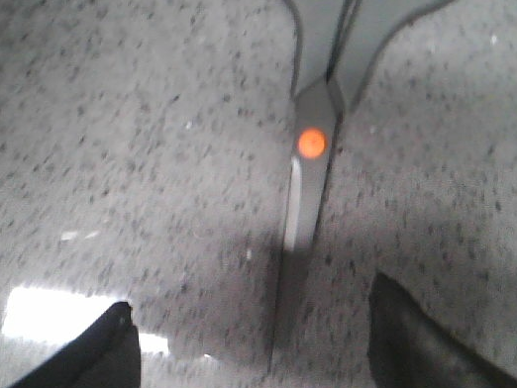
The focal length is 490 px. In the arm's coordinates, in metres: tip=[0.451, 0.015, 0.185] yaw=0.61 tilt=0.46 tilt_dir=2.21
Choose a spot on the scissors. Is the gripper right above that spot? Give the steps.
Scissors: pixel (336, 57)
Where the gripper would land: (262, 304)
Gap right in the picture ≈ 0.029 m
Gap up in the picture ≈ 0.091 m
Picture right, in the arm's axes = (cos(yaw), sin(yaw)) = (cos(0.61), sin(0.61)) = (0.820, 0.573)
Picture up, in the arm's axes = (-sin(yaw), cos(yaw)) = (-0.573, 0.820)
Move = gap right × picture right + gap up × picture up = 0.029 × (0.820, 0.573) + 0.091 × (-0.573, 0.820) = (-0.028, 0.091) m
New position = tip + move = (0.451, 0.015) + (-0.028, 0.091) = (0.423, 0.106) m
Distance to move = √((-0.028)² + 0.091²) = 0.095 m
Lined up (within 0.02 m)? 0.095 ≥ 0.02, so no
